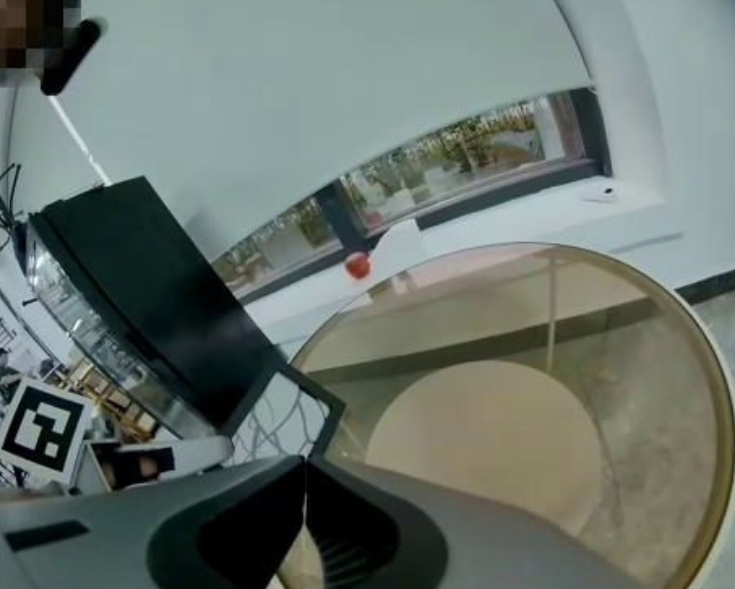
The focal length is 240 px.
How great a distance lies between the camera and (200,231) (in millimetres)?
848

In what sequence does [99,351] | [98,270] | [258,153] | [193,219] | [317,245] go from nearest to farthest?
[98,270] < [99,351] < [258,153] < [193,219] < [317,245]

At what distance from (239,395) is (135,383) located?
1.069 feet

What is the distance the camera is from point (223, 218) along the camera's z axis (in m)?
0.812

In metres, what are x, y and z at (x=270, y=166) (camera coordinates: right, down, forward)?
(-0.286, -0.414, 0.705)

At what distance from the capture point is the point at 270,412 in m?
0.204

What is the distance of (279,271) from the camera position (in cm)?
111.0

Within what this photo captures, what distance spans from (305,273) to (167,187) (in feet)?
2.203

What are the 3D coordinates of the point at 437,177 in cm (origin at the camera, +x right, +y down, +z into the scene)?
(27.3, -44.5, 93.1)

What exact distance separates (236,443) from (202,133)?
0.932 metres

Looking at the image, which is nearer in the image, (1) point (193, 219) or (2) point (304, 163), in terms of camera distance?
(2) point (304, 163)

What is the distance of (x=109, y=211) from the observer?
416 millimetres

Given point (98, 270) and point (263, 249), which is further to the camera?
point (263, 249)

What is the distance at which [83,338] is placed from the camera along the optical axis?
0.406m

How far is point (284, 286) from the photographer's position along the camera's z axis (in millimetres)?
1058

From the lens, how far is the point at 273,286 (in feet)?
3.507

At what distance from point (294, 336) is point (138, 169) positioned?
0.961m

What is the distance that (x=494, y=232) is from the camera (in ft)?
2.115

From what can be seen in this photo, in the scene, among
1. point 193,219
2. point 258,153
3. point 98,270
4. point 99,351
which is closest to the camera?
point 98,270

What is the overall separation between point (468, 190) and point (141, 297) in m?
1.047

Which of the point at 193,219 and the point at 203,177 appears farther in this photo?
the point at 193,219

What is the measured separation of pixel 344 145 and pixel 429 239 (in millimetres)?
368

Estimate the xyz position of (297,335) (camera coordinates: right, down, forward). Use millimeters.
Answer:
(-240, 138, 816)
